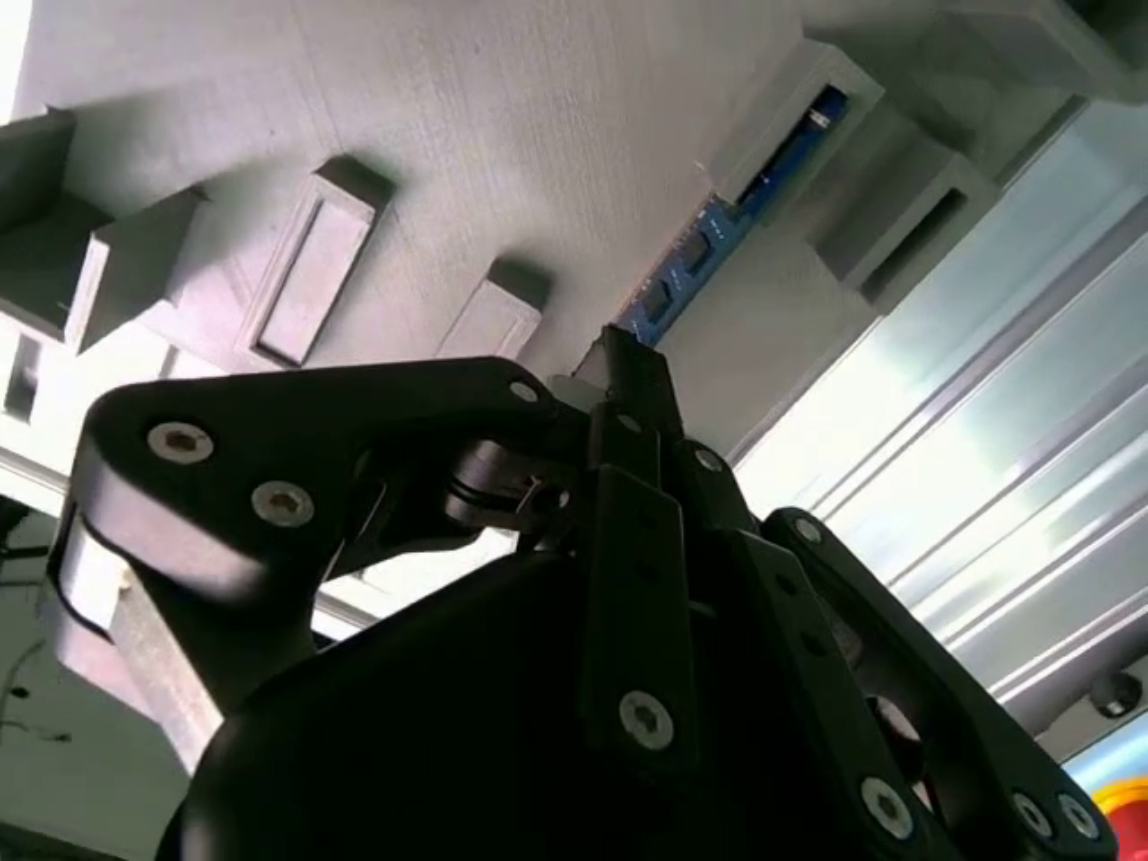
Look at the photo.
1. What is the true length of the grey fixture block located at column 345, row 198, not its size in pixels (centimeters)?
5.8
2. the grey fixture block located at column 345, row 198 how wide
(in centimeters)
1.8
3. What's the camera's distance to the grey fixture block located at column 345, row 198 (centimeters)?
16.8
